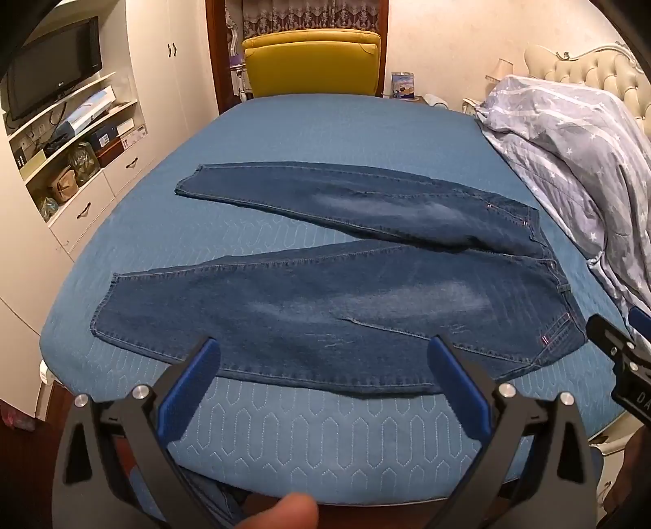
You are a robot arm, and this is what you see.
Between the surface at x=254, y=297 and the surface at x=239, y=109, the lens is nearest to the surface at x=254, y=297.
As the crow flies, the surface at x=221, y=292 to the surface at x=219, y=445 is nine inches.
Out of the surface at x=221, y=292 and the surface at x=219, y=445, closest to the camera is the surface at x=219, y=445.
